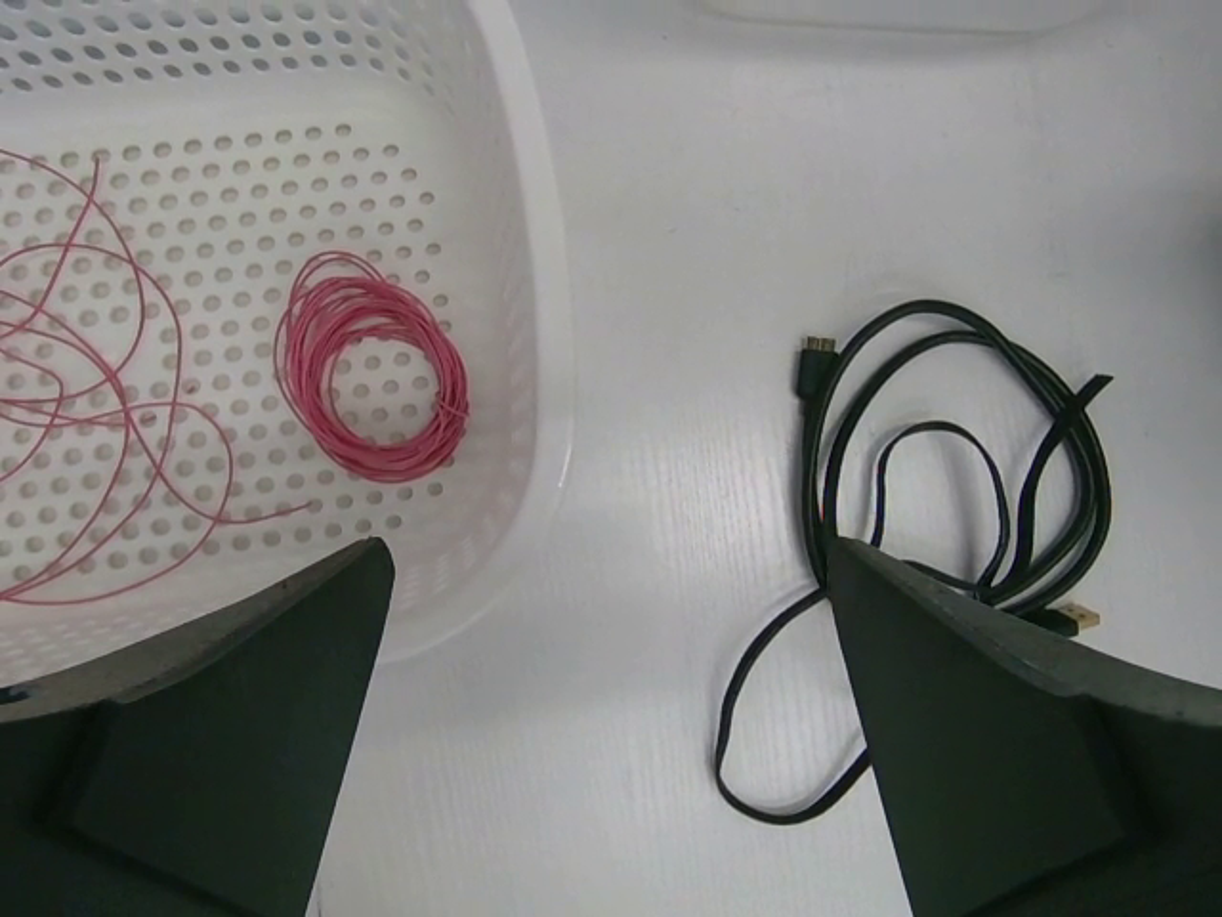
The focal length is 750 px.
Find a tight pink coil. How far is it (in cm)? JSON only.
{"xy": [333, 314], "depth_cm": 29.2}
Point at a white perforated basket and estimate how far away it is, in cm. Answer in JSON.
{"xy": [264, 134], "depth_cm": 29.9}
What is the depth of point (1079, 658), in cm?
8.7
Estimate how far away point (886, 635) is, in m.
0.120
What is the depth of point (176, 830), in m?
0.079
